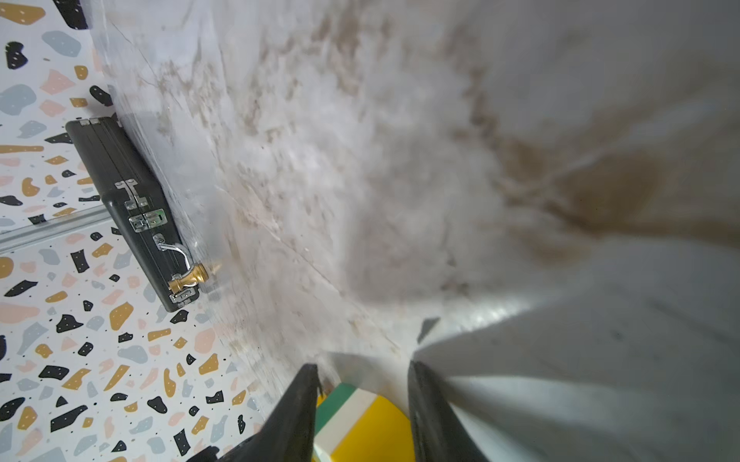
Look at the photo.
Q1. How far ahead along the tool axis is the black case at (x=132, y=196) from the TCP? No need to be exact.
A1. 27 centimeters

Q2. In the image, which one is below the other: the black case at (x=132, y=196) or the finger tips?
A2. the finger tips

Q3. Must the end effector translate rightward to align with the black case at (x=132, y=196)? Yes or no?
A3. no

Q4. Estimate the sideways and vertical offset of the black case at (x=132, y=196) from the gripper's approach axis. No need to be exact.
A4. left 32 centimeters, down 3 centimeters

